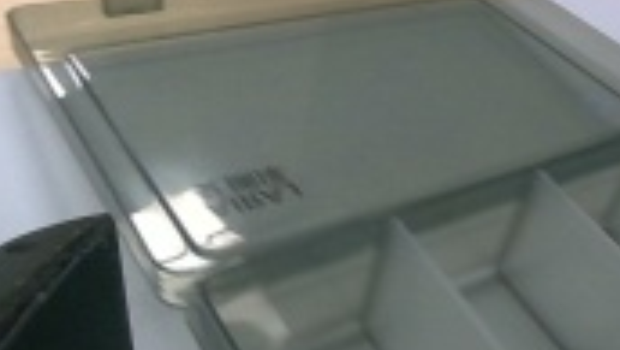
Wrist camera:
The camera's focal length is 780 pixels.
In the real scene, the surface at (124, 99) and the surface at (250, 171) are separated by 4.8 cm, point to point.
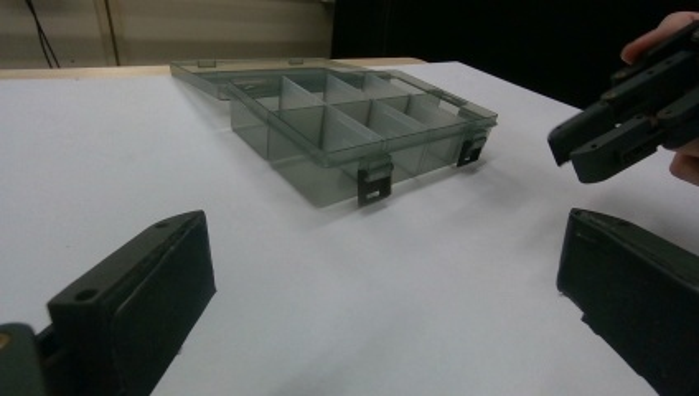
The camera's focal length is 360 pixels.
In the real scene, the surface at (327, 32) and the surface at (652, 127) are separated by 188.5 cm, point to point.
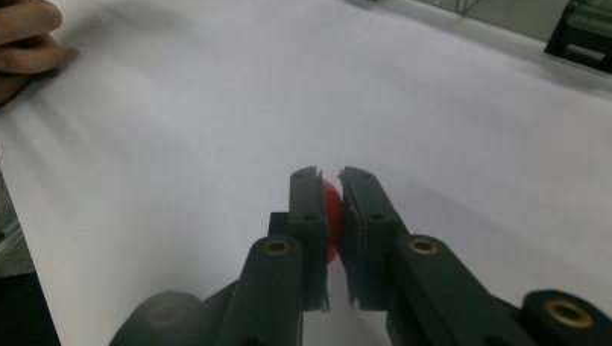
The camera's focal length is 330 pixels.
In the real scene, the surface at (324, 214) and the surface at (239, 214) are separated by 7.6 cm, point to point.
